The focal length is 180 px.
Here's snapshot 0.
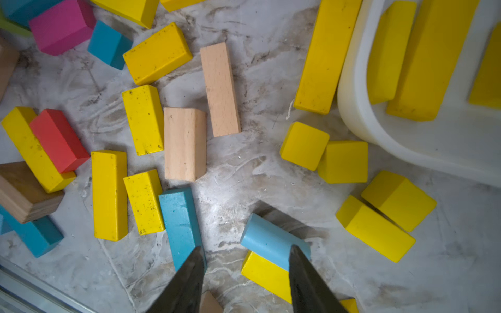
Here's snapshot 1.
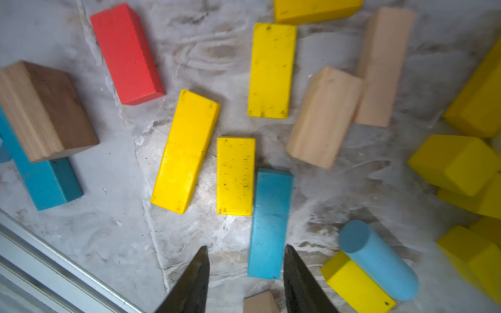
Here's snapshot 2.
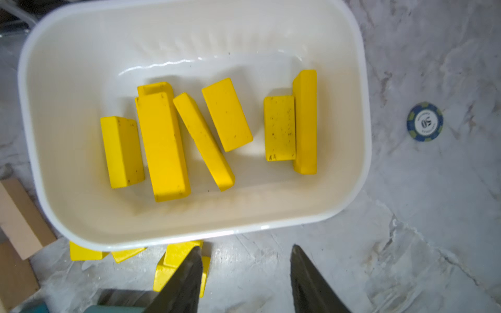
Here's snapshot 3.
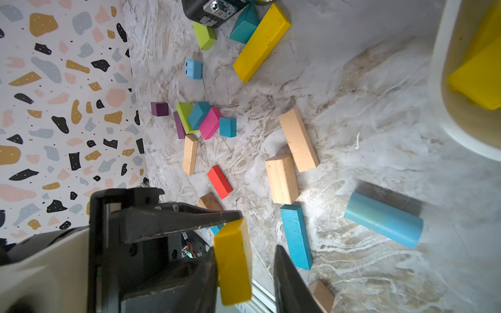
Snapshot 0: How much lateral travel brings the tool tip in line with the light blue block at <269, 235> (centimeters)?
Right: 1.9cm
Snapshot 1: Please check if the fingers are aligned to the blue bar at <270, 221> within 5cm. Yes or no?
Yes
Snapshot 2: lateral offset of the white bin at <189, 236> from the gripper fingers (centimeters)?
Left: 4.2cm
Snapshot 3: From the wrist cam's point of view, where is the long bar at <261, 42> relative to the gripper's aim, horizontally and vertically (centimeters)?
Right: 1.7cm, up: 10.9cm
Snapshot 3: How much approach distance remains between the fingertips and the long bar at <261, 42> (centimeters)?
20.2cm
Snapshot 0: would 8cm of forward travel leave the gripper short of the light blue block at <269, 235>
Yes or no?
No
